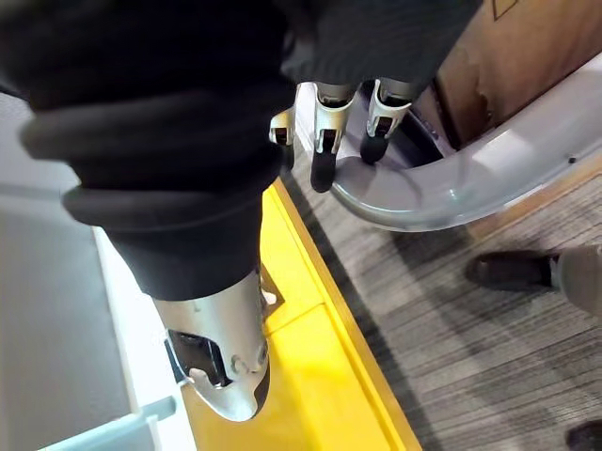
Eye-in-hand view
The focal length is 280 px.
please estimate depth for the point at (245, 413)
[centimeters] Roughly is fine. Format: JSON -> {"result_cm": 10}
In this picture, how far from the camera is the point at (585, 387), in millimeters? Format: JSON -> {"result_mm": 453}
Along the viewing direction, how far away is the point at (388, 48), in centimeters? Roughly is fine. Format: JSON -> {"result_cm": 6}
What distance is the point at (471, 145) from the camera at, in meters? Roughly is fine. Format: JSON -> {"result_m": 0.11}
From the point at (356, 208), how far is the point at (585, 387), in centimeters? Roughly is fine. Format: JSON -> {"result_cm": 61}
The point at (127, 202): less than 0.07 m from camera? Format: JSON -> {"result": true}
